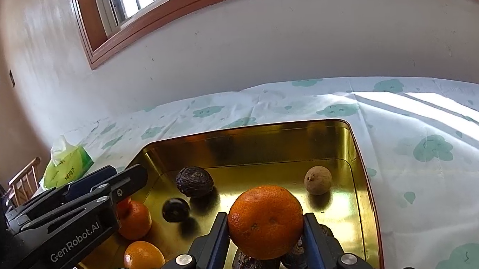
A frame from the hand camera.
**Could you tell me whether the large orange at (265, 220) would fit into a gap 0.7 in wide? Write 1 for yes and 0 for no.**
0

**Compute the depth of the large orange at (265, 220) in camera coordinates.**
It's about 0.102 m away.

